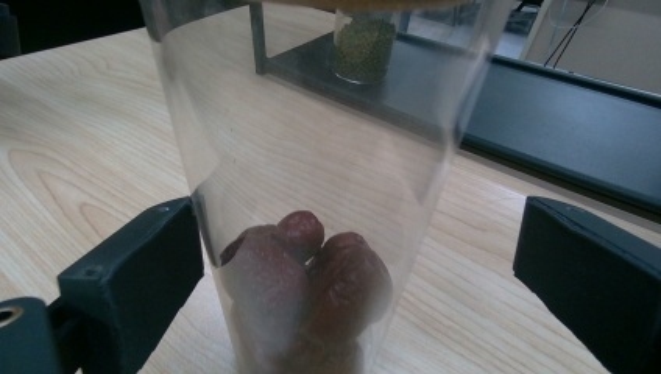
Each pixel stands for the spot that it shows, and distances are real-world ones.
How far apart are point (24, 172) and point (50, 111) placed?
3.24 inches

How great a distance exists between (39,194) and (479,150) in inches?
11.78

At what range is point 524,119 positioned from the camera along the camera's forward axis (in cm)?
29.6

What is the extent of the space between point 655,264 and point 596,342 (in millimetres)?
21

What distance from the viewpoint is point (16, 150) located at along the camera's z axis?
23.1cm

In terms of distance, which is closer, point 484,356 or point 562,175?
point 484,356

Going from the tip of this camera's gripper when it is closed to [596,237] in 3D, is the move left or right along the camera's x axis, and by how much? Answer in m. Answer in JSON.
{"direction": "right", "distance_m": 0.047}

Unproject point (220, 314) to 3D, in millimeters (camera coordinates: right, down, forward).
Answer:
(-50, 59, 155)

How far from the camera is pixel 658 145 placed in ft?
0.905

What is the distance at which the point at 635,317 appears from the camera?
2.44 inches

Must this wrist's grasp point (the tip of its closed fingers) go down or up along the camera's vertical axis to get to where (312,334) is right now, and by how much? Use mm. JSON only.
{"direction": "down", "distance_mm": 28}

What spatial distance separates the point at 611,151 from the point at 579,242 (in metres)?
0.259

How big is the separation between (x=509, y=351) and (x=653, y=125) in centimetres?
28.8

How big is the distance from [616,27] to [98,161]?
1.593m

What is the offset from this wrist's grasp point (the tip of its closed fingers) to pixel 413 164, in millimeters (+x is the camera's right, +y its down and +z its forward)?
(7, -11, -50)

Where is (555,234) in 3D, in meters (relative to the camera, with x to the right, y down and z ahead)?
(0.053, 0.011, 0.078)

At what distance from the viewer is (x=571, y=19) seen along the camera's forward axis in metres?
1.238

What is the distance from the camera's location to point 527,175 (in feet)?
0.815

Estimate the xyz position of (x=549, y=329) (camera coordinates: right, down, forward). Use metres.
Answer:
(0.104, 0.068, 0.159)

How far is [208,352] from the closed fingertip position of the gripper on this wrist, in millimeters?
93

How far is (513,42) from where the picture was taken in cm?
273.7

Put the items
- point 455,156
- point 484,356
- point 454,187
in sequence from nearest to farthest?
point 484,356 < point 454,187 < point 455,156

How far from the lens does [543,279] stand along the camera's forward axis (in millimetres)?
83

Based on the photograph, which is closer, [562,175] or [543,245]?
[543,245]

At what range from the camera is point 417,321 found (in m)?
0.158

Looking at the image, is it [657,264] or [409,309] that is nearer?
[657,264]

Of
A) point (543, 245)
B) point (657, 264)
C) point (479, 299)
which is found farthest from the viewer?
point (479, 299)
